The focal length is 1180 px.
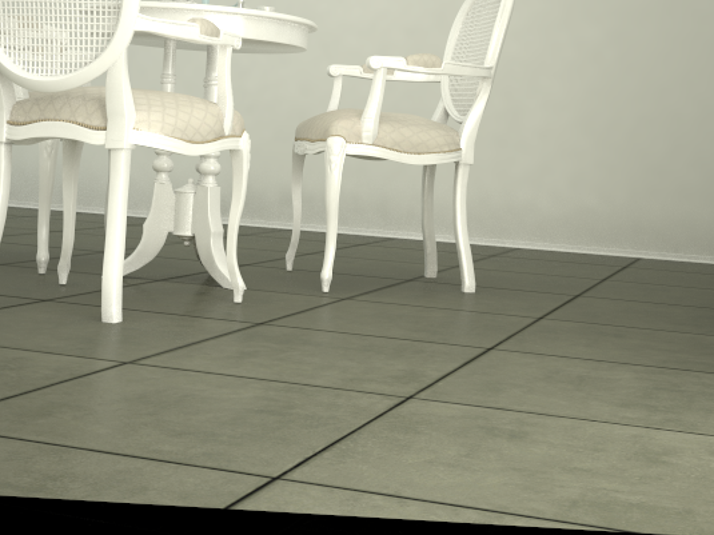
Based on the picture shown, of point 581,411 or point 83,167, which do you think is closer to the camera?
point 581,411

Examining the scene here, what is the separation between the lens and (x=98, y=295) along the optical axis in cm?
331

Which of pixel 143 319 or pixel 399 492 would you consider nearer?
pixel 399 492

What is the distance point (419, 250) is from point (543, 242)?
0.74m

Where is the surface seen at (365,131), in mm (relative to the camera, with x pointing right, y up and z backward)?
(24, 417, -3601)

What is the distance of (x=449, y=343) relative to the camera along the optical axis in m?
2.80

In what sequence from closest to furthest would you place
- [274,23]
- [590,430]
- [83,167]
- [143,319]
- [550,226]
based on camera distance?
[590,430] → [143,319] → [274,23] → [550,226] → [83,167]

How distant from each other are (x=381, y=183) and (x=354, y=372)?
3619 mm

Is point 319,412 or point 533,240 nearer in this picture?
point 319,412

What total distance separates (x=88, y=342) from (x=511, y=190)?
11.3 ft

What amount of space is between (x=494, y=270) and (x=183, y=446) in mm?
2919

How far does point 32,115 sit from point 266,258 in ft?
5.71

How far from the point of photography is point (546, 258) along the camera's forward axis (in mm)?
5230

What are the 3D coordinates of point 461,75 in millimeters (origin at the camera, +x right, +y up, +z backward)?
(328, 604, -3668)

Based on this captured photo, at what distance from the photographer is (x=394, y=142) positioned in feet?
11.9

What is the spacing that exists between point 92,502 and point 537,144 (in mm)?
4143

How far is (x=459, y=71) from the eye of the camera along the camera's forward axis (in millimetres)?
3664

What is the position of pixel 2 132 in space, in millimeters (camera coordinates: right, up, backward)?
(-881, 336, -2955)

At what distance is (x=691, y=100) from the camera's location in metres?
5.39

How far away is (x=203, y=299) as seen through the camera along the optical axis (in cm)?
334

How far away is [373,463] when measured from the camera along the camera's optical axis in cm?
173

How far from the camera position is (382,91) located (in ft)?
11.8

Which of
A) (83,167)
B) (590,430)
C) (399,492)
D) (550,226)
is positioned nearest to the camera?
(399,492)
